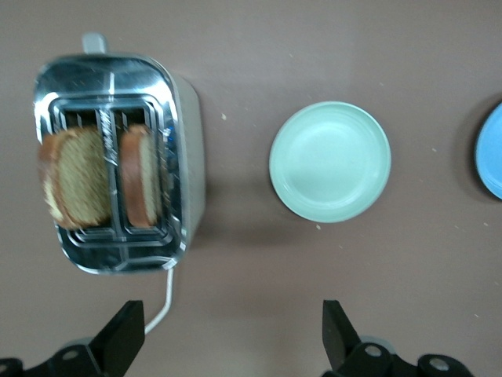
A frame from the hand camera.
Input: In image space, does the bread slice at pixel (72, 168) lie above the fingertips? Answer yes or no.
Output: yes
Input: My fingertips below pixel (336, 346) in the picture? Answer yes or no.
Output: no
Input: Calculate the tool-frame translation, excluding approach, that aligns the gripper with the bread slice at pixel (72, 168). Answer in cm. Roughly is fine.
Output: left by 17 cm, then up by 7 cm
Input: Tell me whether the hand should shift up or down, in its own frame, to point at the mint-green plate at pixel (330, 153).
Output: up
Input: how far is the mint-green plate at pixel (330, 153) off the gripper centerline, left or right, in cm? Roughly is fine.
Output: right by 14 cm
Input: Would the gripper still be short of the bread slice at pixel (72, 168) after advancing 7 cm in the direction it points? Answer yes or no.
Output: yes
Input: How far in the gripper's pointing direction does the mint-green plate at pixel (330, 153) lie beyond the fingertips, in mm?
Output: 359 mm
